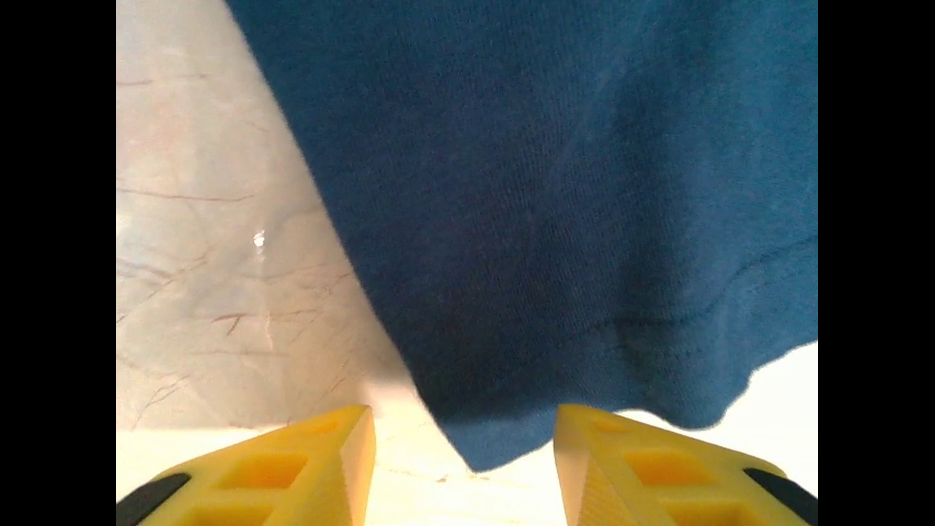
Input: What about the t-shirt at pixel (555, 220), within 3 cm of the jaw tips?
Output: Nope.
